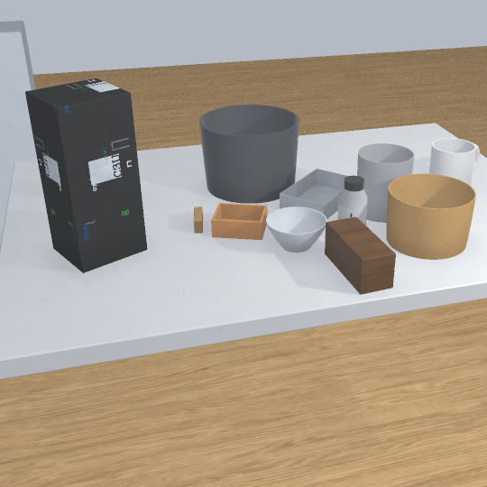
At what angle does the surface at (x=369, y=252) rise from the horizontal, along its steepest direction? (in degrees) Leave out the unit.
0
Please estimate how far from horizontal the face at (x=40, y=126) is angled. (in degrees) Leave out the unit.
90
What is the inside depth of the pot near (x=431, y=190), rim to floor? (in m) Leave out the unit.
0.081
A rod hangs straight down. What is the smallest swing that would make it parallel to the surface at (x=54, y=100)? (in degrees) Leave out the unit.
89
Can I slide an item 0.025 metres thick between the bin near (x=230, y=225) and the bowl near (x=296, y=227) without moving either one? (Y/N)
N
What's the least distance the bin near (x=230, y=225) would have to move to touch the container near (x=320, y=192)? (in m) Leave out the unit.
0.046
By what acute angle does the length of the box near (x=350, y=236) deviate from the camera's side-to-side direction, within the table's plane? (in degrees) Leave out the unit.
72
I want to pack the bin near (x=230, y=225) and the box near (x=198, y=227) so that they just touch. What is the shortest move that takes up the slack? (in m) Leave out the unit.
0.017
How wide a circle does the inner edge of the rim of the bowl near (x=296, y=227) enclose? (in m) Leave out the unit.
0.087
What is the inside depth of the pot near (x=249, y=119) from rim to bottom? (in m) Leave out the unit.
0.117
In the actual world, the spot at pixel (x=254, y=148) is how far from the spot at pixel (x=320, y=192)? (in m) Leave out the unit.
0.158
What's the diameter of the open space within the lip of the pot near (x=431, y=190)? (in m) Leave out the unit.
0.126
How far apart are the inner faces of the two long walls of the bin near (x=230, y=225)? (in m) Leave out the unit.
0.055
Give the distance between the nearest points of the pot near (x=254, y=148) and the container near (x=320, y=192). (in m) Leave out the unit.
0.019
